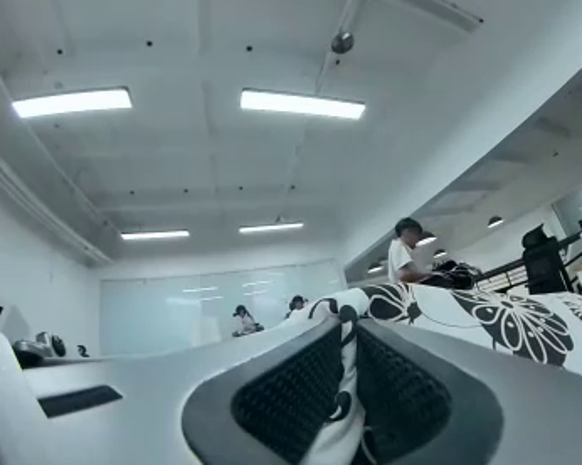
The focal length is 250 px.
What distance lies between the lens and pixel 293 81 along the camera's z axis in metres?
2.80

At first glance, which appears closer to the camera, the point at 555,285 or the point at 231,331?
the point at 555,285

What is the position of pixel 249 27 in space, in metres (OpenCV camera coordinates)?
(-0.515, -2.008, 2.096)

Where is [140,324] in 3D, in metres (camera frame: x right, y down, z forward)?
(-3.064, 1.878, 4.940)

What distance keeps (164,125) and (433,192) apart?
379.8 cm

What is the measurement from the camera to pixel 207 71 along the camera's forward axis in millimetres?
2553

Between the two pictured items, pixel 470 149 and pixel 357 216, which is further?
pixel 357 216

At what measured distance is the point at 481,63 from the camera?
1850mm

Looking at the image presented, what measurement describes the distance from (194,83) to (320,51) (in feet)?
5.02

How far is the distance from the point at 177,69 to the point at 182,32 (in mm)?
470

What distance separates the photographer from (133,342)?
15.666ft

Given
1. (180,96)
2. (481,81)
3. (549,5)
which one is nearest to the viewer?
(549,5)

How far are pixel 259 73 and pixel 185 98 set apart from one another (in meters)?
0.99

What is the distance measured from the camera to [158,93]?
2747 mm

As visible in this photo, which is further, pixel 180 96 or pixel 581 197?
pixel 581 197

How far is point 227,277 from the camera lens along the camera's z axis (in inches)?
220.48

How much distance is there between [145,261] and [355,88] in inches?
210.22

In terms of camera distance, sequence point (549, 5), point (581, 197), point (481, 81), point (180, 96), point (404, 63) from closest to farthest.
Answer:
point (549, 5) < point (481, 81) < point (404, 63) < point (180, 96) < point (581, 197)

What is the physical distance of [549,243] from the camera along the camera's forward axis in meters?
1.49

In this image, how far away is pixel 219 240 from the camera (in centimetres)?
586.0

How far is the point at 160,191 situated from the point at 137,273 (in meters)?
1.93

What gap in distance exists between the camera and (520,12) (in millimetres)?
1226

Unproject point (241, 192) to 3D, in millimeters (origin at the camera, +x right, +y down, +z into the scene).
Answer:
(-1008, -774, 5127)
